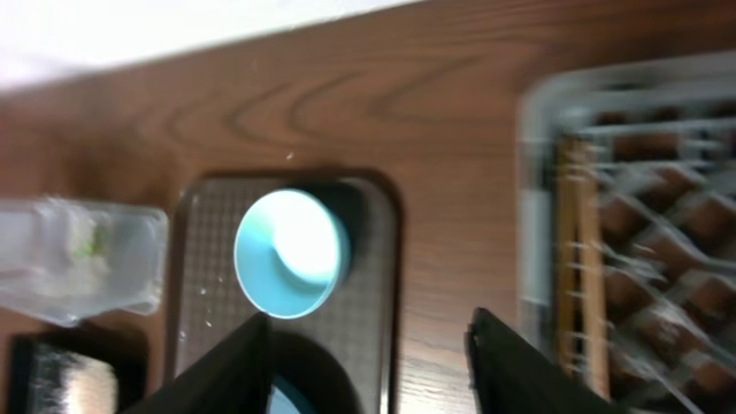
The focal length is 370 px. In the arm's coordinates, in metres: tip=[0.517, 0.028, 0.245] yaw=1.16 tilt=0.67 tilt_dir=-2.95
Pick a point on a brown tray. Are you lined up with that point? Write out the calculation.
Brown tray: pixel (349, 327)
Going straight down, the gripper lands at: (485, 276)
Error right in the picture ≈ -0.131 m
Error up in the picture ≈ -0.055 m
Picture right, in the arm's axes = (cos(yaw), sin(yaw)) = (cos(1.16), sin(1.16)) = (0.399, 0.917)
Picture up, in the arm's axes = (-sin(yaw), cos(yaw)) = (-0.917, 0.399)
Move = error right × picture right + error up × picture up = -0.131 × (0.399, 0.917) + (-0.055) × (-0.917, 0.399) = (-0.002, -0.142) m
Goal = tip + move = (0.517, 0.028) + (-0.002, -0.142) = (0.515, -0.114) m
Length of the move = √((-0.002)² + (-0.142)²) = 0.142 m
Lined up (within 0.02 m)? 0.142 ≥ 0.02, so no
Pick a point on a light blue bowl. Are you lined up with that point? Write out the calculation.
Light blue bowl: pixel (292, 245)
Going straight down, the gripper lands at: (485, 276)
Error right in the picture ≈ -0.198 m
Error up in the picture ≈ 0.025 m
Picture right, in the arm's axes = (cos(yaw), sin(yaw)) = (cos(1.16), sin(1.16)) = (0.399, 0.917)
Picture up, in the arm's axes = (-sin(yaw), cos(yaw)) = (-0.917, 0.399)
Move = error right × picture right + error up × picture up = -0.198 × (0.399, 0.917) + 0.025 × (-0.917, 0.399) = (-0.102, -0.172) m
Goal = tip + move = (0.517, 0.028) + (-0.102, -0.172) = (0.415, -0.144) m
Length of the move = √((-0.102)² + (-0.172)²) = 0.200 m
Lined up (within 0.02 m)? 0.200 ≥ 0.02, so no
